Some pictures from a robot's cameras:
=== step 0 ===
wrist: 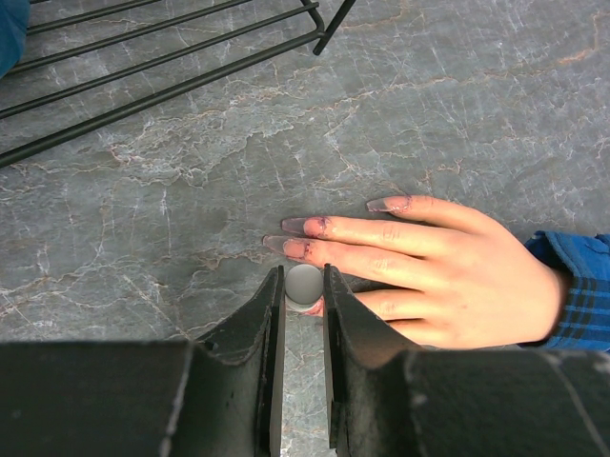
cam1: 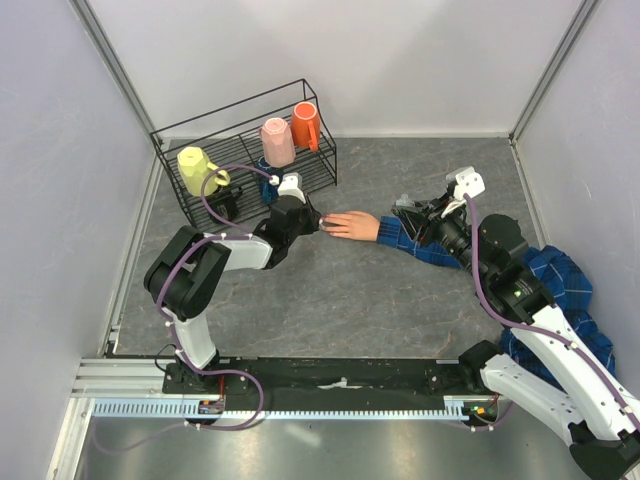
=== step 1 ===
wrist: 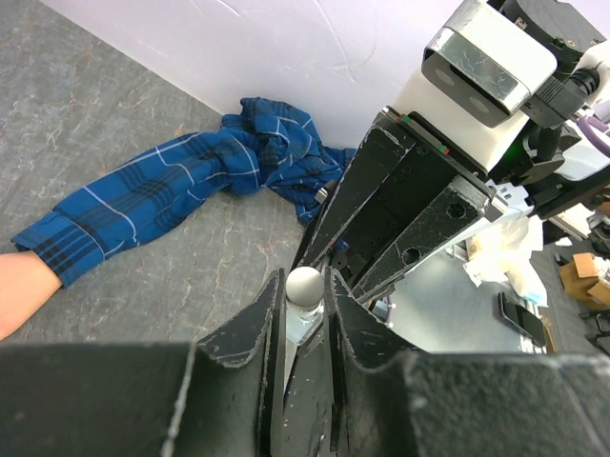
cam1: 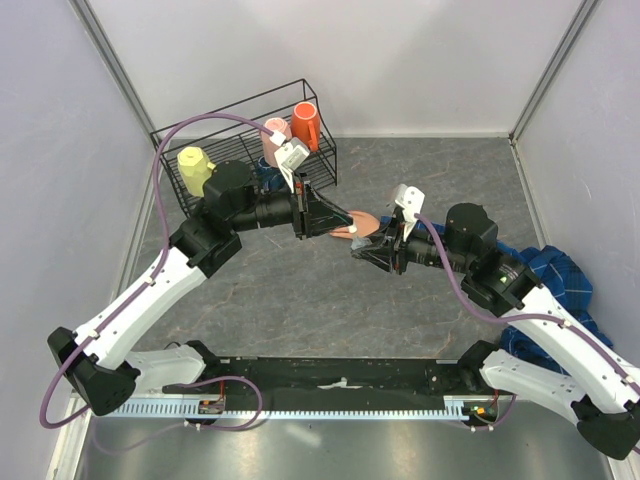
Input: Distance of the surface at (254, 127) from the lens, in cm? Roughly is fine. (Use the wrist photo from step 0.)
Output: 21
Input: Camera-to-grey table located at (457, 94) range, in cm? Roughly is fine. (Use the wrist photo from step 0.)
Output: 28
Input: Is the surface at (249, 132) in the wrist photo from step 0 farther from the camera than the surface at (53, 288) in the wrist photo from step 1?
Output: No
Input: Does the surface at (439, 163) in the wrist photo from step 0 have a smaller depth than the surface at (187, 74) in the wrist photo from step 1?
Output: Yes
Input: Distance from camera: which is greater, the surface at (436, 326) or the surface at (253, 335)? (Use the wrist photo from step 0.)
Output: surface at (436, 326)
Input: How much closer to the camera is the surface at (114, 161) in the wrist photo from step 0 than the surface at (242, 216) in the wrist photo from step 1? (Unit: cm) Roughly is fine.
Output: 46
